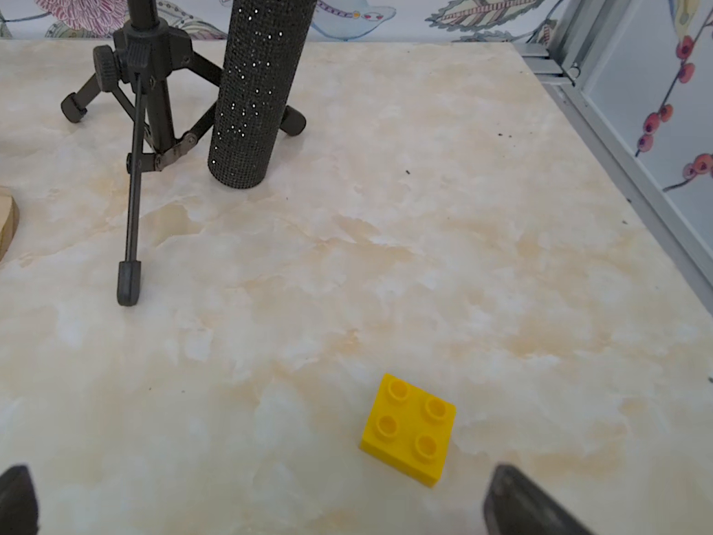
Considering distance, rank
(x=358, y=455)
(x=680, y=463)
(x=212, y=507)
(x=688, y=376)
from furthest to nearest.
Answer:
(x=688, y=376)
(x=680, y=463)
(x=358, y=455)
(x=212, y=507)

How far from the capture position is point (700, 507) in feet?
0.734

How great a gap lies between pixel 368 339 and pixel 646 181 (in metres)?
0.322

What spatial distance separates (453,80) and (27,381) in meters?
0.366

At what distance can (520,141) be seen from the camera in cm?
36.4

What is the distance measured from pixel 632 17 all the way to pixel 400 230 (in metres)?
0.332

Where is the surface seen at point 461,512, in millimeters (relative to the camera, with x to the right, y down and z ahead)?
(38, 89, 201)

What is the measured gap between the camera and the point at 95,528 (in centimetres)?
16.5

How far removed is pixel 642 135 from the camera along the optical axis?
1.492 ft

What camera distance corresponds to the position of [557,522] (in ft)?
0.281

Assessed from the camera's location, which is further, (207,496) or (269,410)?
(269,410)

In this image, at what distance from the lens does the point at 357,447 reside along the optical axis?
206mm

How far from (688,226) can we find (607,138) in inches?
3.63

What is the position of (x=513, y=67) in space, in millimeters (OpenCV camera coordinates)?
(129, -162, 425)

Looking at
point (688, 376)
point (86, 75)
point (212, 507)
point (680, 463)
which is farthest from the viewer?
point (86, 75)

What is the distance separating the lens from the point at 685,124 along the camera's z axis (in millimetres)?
418

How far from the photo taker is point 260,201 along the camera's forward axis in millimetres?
283

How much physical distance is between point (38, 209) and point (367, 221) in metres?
0.202

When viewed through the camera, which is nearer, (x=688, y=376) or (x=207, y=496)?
(x=207, y=496)

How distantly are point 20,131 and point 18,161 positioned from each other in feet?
0.109

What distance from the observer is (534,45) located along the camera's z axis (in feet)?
1.621

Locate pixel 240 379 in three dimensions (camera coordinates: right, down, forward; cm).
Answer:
(-5.5, 4.8, 21.2)

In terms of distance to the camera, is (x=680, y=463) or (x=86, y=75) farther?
(x=86, y=75)
